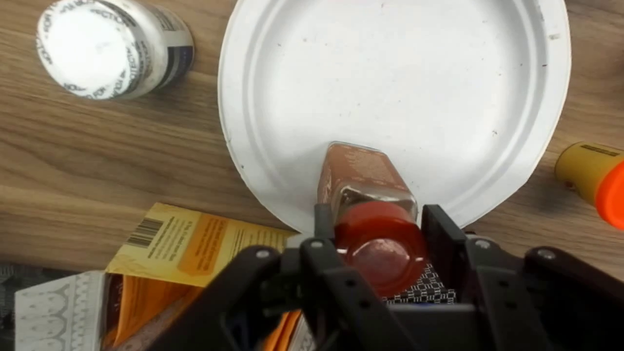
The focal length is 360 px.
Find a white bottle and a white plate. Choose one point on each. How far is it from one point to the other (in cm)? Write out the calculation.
White bottle: at (116, 51), depth ≈ 14.6 cm
White plate: at (394, 92), depth ≈ 24.1 cm
Offset in the image plane ≈ 13.5 cm
Depth offset = 24.1 − 14.6 = 9.5 cm
Total distance = √(offset in the image plane² + depth offset²) = √(13.5² + 9.5²) = 16.5 cm
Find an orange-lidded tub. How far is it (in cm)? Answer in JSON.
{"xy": [592, 180], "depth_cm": 23.0}
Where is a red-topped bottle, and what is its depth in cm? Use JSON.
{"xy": [372, 214], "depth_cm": 15.3}
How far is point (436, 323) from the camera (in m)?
0.090
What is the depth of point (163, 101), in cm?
23.5
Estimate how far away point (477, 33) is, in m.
0.229
